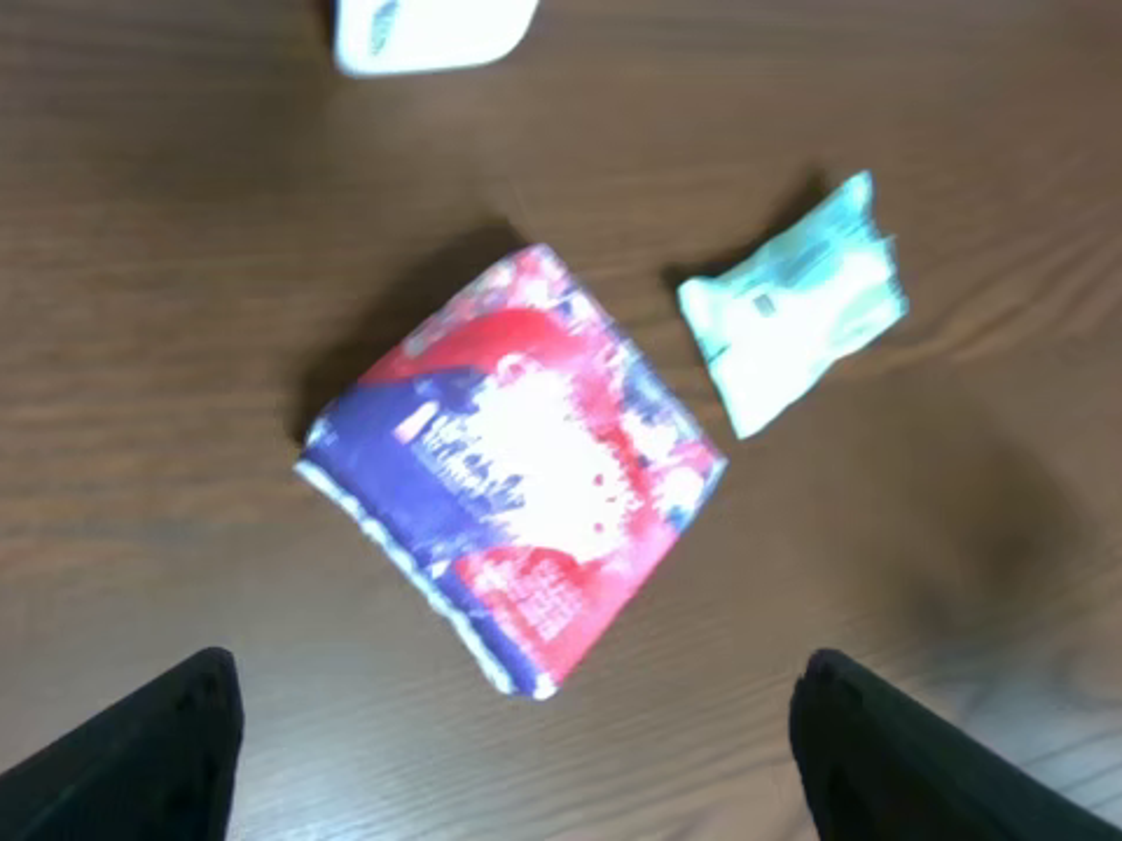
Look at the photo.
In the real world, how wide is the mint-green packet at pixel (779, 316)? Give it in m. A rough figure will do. roughly 0.07m
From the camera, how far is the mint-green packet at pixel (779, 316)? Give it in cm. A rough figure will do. Around 36cm.
